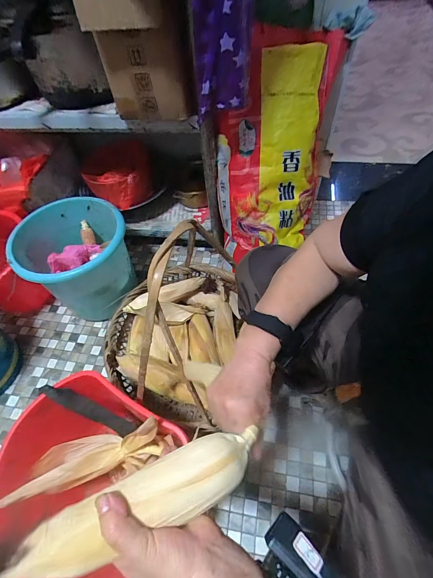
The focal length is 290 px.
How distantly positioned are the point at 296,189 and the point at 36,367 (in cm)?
88.9

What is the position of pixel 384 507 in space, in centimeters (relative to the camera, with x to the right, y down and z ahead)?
(18.5, 24.1, 31.5)

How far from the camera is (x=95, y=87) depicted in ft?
2.242

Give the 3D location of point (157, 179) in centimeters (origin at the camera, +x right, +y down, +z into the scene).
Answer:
(-26.7, -49.8, 129.8)

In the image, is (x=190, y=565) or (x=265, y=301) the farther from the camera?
(x=265, y=301)

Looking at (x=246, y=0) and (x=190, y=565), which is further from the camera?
(x=246, y=0)

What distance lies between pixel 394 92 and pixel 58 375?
6.274ft

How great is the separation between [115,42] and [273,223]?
49.5 centimetres

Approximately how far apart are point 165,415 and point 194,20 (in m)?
0.897

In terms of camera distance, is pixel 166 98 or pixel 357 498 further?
pixel 166 98

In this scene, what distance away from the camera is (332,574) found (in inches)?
11.52

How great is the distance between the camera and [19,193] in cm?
81.4

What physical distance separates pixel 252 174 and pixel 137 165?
2.233 ft

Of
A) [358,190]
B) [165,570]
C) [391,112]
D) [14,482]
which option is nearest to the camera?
[165,570]

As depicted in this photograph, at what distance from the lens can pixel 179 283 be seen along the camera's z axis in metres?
0.834

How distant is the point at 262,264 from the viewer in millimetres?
501

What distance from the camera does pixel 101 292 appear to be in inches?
31.95

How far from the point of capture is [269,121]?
2.165 feet

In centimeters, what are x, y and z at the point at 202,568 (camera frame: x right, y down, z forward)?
(-1.1, 22.4, 22.9)

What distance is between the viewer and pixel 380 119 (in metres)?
1.336

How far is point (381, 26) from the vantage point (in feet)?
4.739

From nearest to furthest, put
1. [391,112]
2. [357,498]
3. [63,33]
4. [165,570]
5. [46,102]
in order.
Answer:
[165,570]
[357,498]
[63,33]
[46,102]
[391,112]

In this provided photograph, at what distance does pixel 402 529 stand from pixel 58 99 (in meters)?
1.017
